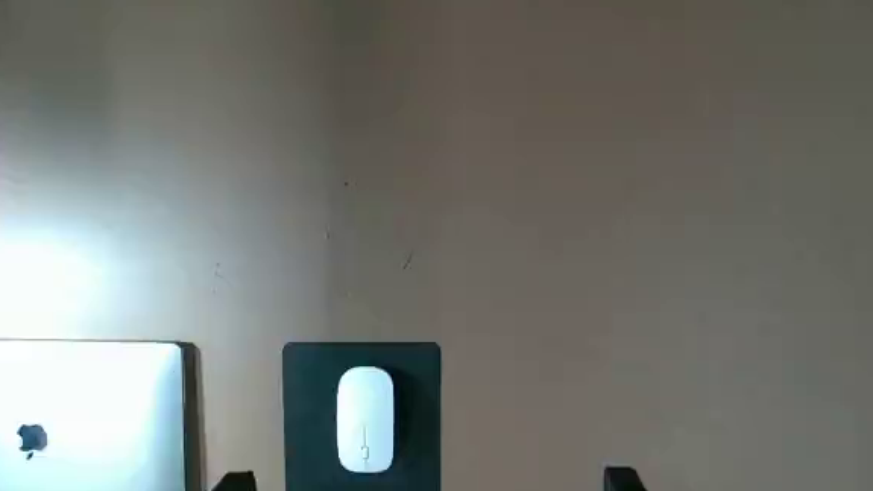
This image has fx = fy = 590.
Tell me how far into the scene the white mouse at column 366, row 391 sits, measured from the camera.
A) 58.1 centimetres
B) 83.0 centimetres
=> A) 58.1 centimetres
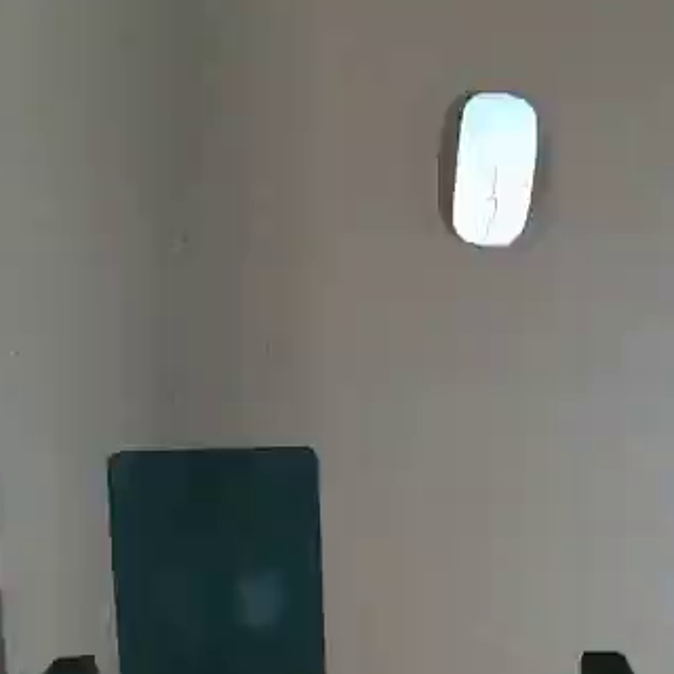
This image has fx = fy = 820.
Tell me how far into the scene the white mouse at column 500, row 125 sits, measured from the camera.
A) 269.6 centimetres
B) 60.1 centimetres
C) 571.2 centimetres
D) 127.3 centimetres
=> B) 60.1 centimetres
